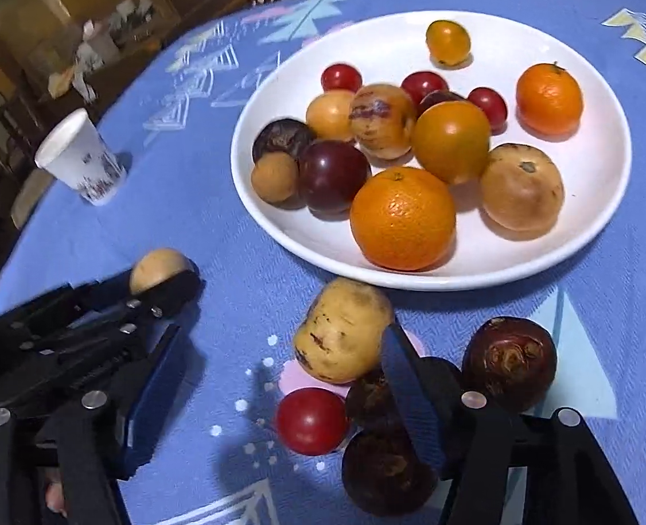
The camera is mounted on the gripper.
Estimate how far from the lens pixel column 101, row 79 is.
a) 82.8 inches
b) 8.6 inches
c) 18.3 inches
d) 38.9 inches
d)
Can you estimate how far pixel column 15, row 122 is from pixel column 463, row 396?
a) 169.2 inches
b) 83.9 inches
b)
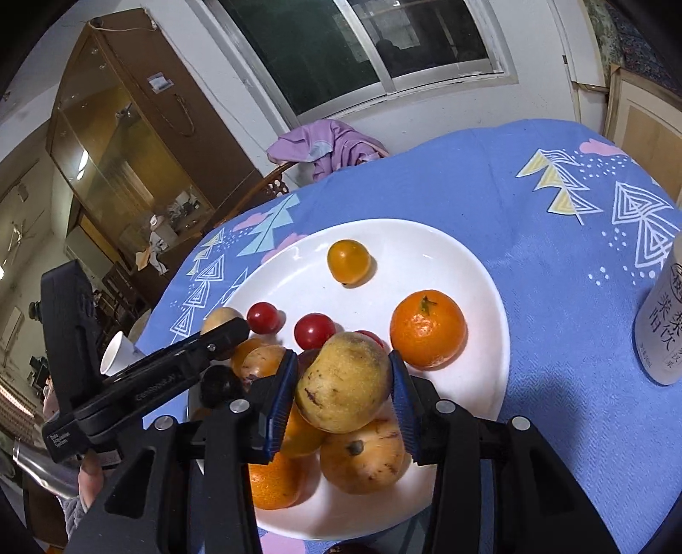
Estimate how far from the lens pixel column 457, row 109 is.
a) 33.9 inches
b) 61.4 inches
a)
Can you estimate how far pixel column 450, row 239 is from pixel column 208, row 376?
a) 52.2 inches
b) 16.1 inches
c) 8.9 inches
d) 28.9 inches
c)
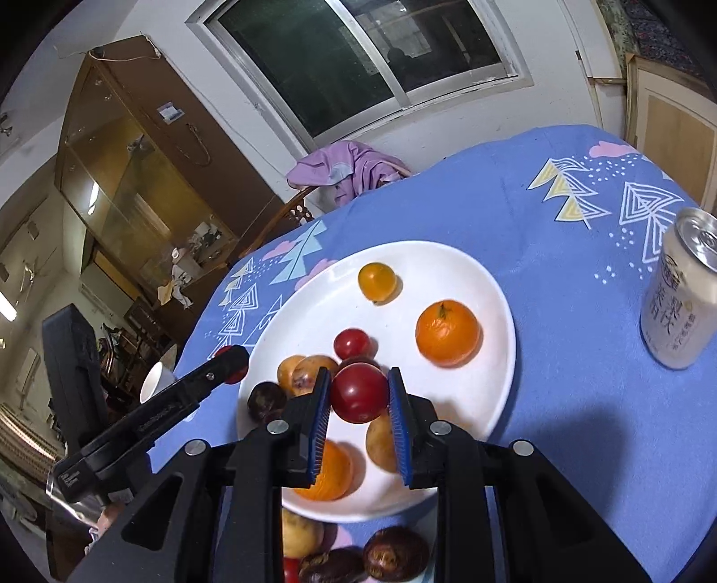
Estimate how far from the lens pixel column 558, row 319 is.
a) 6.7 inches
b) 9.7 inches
a)
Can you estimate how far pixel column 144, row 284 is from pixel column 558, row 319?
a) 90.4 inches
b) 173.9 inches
a)
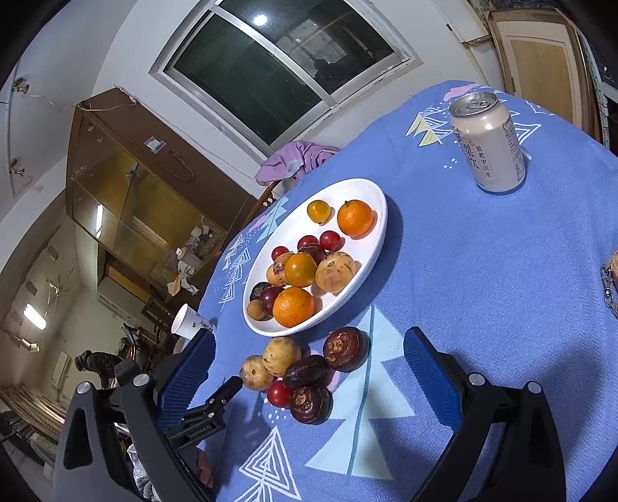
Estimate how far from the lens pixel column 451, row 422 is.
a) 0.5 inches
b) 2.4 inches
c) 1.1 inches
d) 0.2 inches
b)
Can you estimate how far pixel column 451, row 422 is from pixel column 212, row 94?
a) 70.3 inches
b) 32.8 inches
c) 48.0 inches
a)
